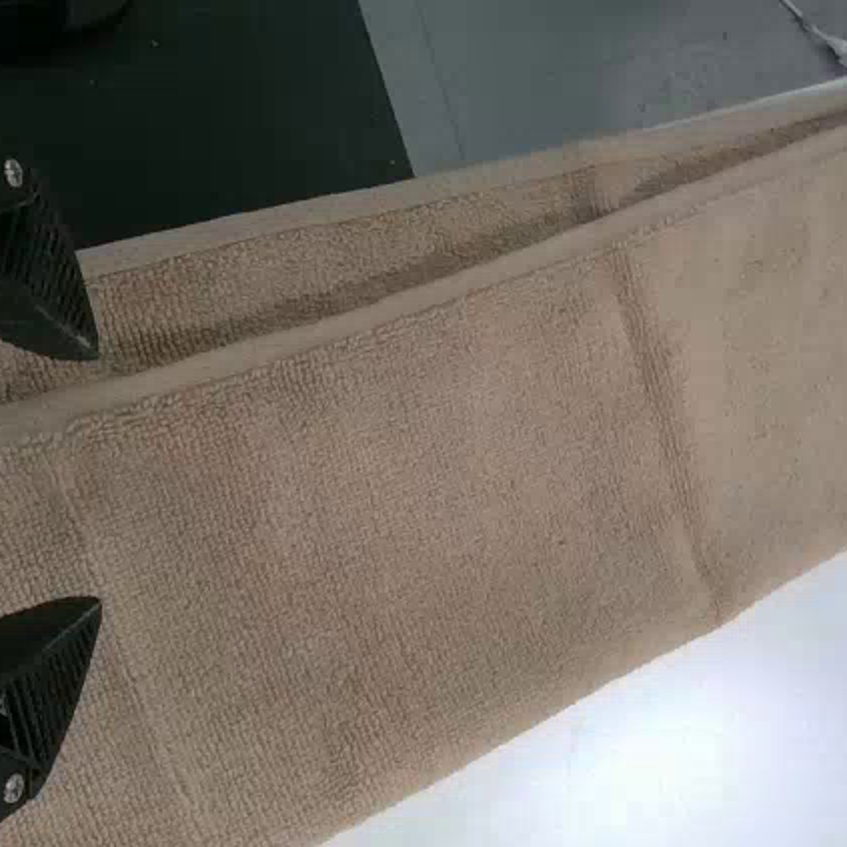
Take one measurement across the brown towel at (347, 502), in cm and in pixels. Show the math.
Physical size ≈ 14.8 cm
Edges: (292, 324), (434, 779)
Apparent size = √((434 − 292)² + (779 − 324)²) = 477 px
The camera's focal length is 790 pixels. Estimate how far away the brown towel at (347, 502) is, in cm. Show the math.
Depth = focal length × physical size / apparent size = 790 × 14.8 / 477 = 24.5 cm
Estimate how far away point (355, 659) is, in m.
0.239
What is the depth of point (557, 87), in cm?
119.2
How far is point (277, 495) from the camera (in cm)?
22.8
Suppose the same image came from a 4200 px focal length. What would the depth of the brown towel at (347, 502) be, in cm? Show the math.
Depth = focal length × physical size / apparent size = 4200 × 14.8 / 477 = 130.3 cm
